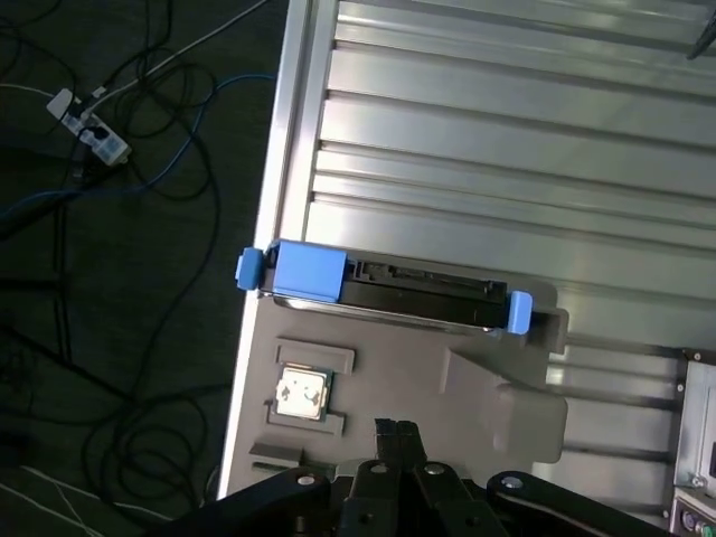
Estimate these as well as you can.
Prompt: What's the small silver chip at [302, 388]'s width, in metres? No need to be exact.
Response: Looks like 0.04 metres.

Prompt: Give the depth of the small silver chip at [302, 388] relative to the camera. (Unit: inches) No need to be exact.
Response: 12 inches from the camera.

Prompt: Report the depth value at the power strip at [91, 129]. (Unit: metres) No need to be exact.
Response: The power strip at [91, 129] sits about 1.09 metres away.

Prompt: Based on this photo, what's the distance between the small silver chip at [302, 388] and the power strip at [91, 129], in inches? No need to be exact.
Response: Roughly 43 inches in a straight line.

